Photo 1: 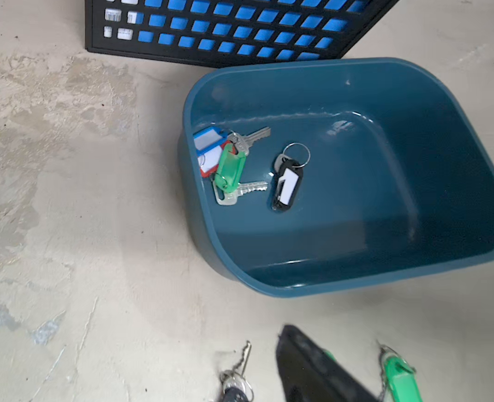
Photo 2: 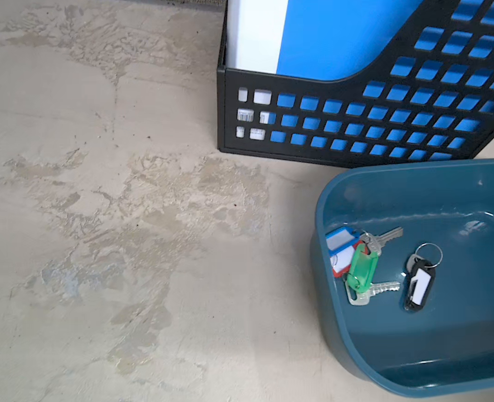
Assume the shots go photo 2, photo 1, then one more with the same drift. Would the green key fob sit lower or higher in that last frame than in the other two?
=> higher
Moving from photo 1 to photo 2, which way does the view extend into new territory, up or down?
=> up
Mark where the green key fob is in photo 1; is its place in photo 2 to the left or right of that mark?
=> right
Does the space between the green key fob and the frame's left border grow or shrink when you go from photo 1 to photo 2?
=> grow
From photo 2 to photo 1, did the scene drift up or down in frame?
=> up
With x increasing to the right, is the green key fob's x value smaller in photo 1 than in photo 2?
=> yes
